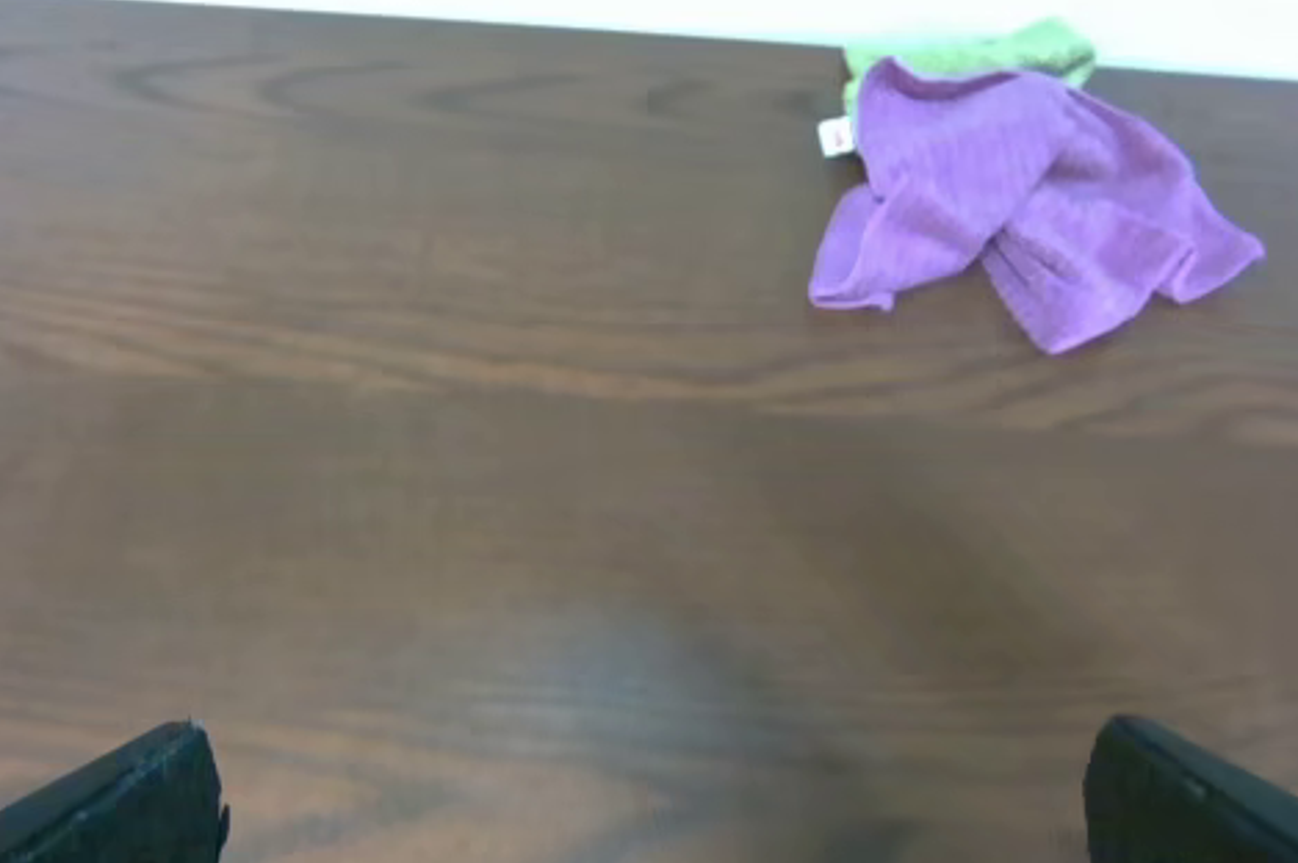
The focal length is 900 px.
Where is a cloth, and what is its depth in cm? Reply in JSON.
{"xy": [1025, 178], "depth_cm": 46.0}
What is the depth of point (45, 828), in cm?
6.8
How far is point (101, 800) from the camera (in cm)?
7.4
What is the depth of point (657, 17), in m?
0.631
